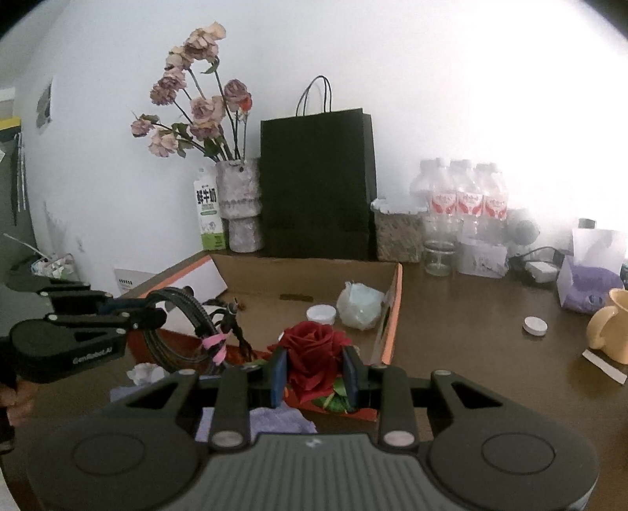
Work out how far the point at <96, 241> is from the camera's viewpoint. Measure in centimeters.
121.1 cm
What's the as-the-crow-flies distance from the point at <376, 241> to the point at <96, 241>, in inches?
56.0 in
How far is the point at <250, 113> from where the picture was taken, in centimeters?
69.4 cm
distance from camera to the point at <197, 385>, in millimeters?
84 mm
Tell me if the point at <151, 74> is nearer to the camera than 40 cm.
No
